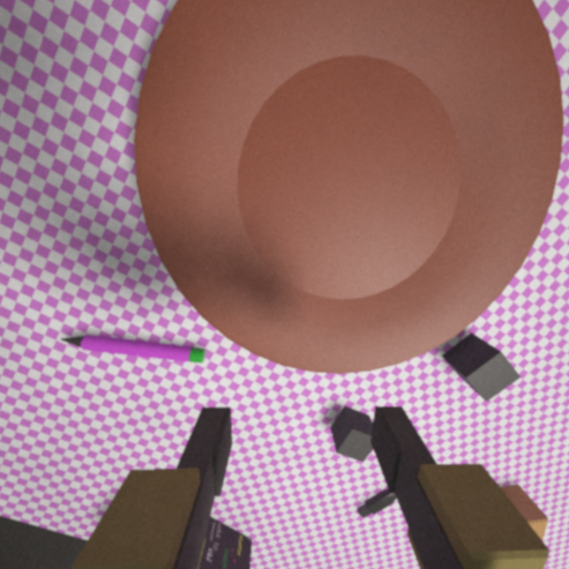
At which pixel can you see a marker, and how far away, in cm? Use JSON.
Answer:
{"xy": [137, 347], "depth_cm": 20.2}

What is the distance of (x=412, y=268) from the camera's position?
0.645ft

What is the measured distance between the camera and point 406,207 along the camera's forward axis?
0.184m

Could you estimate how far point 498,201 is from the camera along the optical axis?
177 mm

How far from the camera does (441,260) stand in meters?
0.193

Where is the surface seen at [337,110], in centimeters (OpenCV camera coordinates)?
(3.5, -10.9, 16.7)

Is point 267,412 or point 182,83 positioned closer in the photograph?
point 182,83

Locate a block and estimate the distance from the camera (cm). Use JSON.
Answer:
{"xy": [352, 434], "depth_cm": 21.0}

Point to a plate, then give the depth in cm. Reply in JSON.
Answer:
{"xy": [347, 155], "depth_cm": 17.5}

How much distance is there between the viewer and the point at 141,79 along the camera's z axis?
0.166 m

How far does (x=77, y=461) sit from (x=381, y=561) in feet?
1.138

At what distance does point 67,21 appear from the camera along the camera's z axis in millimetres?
158

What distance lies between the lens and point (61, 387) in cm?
22.2

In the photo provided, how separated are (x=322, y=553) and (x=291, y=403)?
0.210m

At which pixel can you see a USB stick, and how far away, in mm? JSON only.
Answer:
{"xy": [376, 503], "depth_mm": 261}

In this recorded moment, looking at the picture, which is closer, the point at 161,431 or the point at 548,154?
the point at 548,154

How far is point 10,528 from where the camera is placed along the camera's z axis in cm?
123.0

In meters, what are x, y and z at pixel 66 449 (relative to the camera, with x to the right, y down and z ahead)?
(-0.189, 0.145, 0.240)

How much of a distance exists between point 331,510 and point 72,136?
0.389m

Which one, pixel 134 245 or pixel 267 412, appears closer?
pixel 134 245

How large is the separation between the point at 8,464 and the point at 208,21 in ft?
1.216
